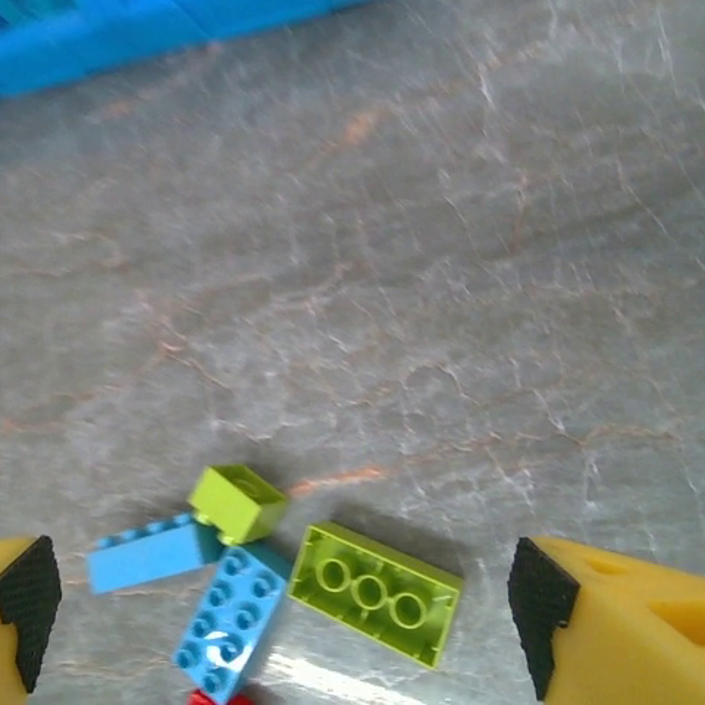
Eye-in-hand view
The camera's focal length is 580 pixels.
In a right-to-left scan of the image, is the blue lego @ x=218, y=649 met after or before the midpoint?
after
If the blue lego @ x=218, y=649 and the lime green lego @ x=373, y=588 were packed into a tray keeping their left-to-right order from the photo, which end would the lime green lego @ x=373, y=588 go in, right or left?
right
